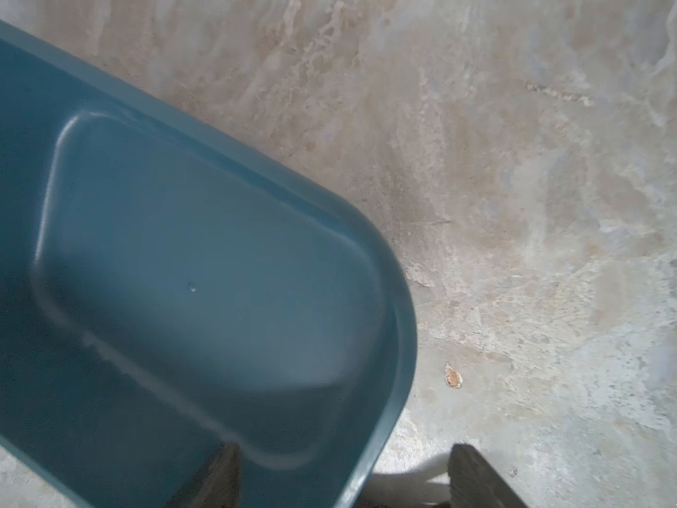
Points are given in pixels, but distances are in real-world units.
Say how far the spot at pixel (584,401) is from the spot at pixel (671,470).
Approx. 4.5 cm
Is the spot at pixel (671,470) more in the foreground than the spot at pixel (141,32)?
Yes
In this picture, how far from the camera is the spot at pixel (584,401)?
Approx. 14.5 cm
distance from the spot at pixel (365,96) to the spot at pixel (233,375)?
Approx. 16.0 cm
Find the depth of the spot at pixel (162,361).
Approx. 19.9 cm
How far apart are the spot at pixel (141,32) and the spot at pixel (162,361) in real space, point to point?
Approx. 17.6 cm
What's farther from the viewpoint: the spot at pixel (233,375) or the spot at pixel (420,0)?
The spot at pixel (233,375)
